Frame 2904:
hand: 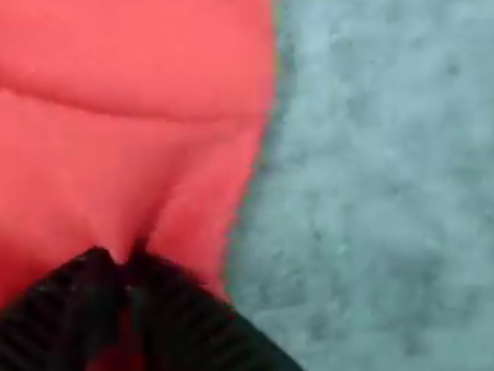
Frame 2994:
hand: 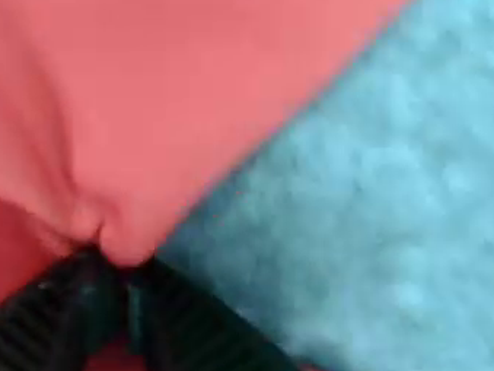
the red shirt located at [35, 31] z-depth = 9.1 cm
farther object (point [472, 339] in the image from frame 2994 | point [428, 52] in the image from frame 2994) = point [472, 339] in the image from frame 2994
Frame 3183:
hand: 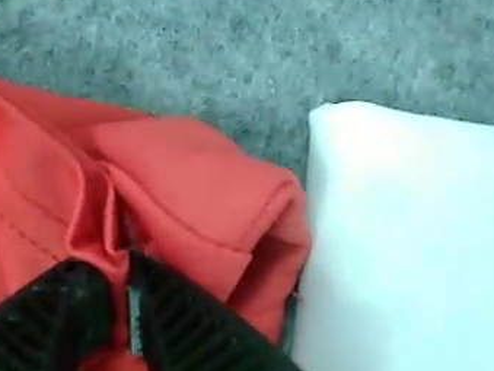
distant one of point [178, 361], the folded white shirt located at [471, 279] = the folded white shirt located at [471, 279]
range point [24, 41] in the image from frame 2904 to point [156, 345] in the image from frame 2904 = 5.0 cm
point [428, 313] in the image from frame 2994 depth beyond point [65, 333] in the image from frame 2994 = 3.1 cm
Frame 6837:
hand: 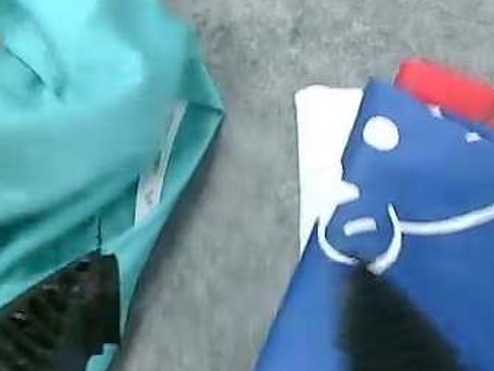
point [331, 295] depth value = 22.4 cm
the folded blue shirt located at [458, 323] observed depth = 22.5 cm
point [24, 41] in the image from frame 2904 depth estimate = 9.4 cm
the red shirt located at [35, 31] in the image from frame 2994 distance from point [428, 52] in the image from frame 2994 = 5.5 cm
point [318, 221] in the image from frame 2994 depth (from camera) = 11.9 cm
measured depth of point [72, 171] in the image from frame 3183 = 11.3 cm
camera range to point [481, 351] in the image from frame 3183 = 12.7 cm
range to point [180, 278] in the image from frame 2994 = 12.0 cm
